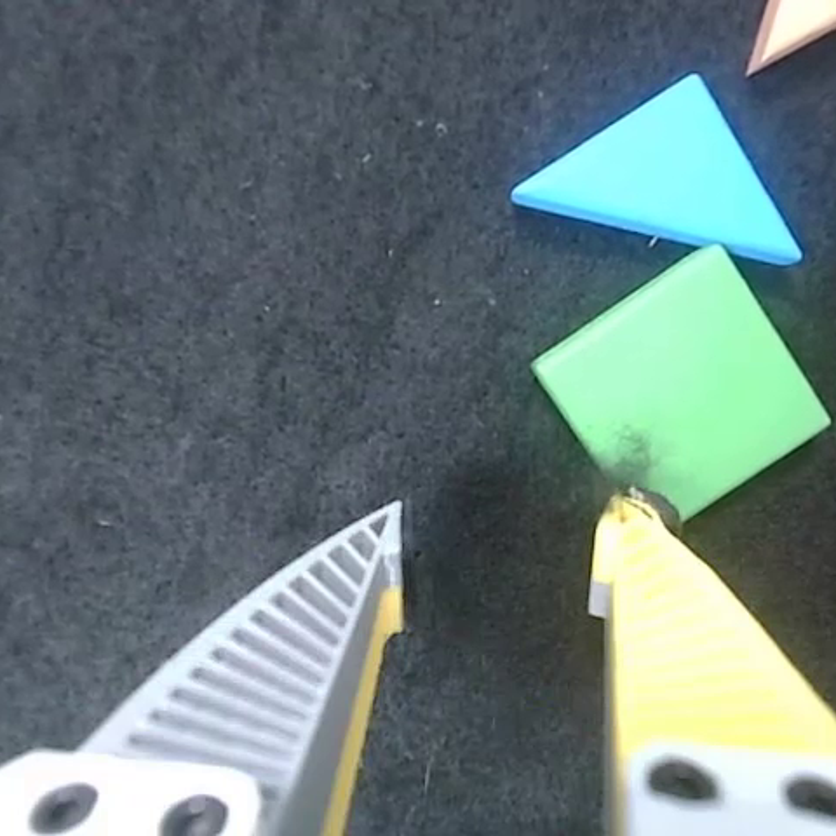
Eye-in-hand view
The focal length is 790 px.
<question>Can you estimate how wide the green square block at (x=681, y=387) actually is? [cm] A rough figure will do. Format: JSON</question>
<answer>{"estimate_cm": 3}</answer>
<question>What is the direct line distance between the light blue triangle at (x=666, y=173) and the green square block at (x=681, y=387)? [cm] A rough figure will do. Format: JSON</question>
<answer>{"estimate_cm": 3}</answer>
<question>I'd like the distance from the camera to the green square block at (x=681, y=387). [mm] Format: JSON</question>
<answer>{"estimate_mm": 127}</answer>
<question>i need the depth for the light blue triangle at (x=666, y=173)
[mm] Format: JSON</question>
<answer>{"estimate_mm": 126}</answer>
